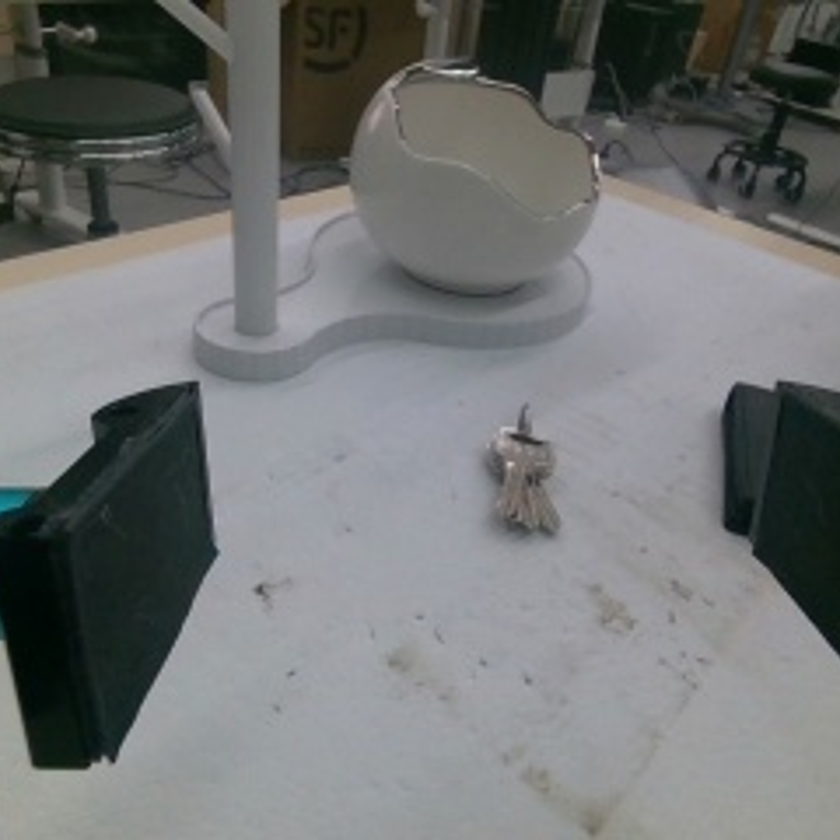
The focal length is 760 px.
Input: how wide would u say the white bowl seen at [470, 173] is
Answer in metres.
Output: 0.125 m.
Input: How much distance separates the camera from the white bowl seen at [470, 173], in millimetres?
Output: 351 mm.
